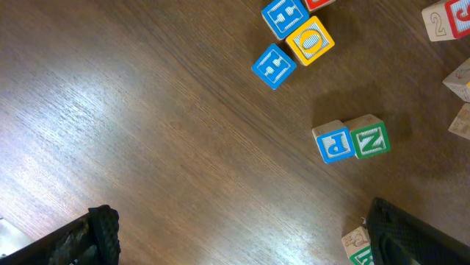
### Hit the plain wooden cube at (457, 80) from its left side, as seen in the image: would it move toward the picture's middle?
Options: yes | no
no

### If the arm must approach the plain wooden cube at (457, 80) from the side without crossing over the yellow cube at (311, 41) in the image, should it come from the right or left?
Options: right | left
right

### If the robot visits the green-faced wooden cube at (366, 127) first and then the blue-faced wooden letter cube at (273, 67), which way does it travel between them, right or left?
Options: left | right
left

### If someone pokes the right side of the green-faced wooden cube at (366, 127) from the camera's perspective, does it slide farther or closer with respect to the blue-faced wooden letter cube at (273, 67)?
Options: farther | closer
closer

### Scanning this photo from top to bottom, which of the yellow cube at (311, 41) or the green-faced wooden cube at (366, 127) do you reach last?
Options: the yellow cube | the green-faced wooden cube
the green-faced wooden cube

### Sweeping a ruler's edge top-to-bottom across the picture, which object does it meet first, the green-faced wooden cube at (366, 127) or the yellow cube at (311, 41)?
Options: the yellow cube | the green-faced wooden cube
the yellow cube

